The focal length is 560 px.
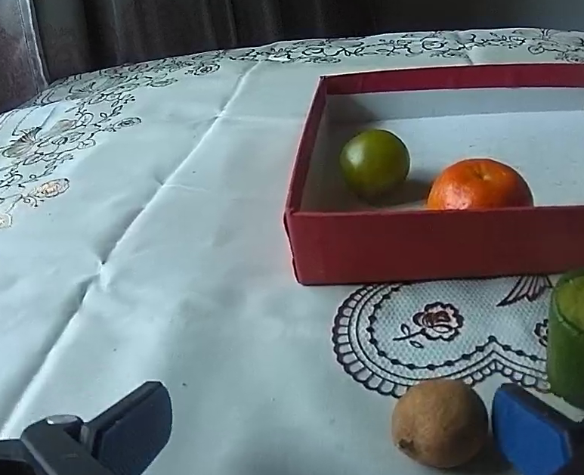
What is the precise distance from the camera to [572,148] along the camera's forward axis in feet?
0.977

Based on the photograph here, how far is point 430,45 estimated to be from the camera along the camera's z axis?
1.707 ft

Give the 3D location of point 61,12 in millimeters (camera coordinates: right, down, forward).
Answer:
(-303, -291, 649)

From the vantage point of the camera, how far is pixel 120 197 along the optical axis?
32.6cm

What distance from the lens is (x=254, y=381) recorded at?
0.618 feet

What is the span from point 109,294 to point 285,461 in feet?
0.404

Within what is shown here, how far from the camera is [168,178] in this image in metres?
0.341

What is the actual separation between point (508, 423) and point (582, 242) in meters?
0.105

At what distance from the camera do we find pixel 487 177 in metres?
0.214

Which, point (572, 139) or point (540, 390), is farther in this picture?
point (572, 139)

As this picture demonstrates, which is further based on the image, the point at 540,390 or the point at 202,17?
the point at 202,17

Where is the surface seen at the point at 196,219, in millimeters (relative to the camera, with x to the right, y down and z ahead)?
(-49, -9, 286)

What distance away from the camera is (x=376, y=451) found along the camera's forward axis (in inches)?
6.18

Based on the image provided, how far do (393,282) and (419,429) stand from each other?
8.9 cm

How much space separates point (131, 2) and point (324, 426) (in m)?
0.684

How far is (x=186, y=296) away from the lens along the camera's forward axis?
233 millimetres

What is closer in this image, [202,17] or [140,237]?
[140,237]
